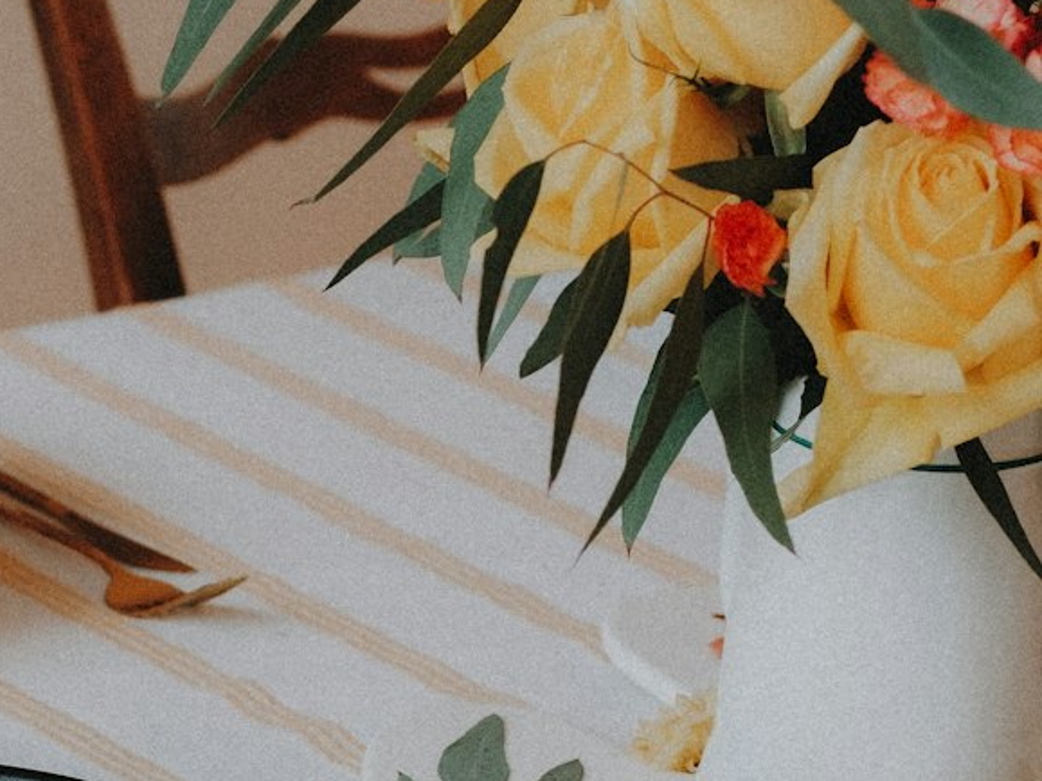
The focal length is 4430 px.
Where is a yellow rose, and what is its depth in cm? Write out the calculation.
Pixel: (609, 152)
Opposite edges: (567, 17), (652, 319)
Size in pixels = √((652 − 567)² + (319 − 17)²) = 314 px
Actual size ≈ 7.9 cm
Depth = focal length × actual size ÷ size in pixels = 4430 × 7.9 ÷ 314 = 111.5 cm
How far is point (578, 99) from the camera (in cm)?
112.3
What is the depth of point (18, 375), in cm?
156.9
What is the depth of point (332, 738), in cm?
131.6
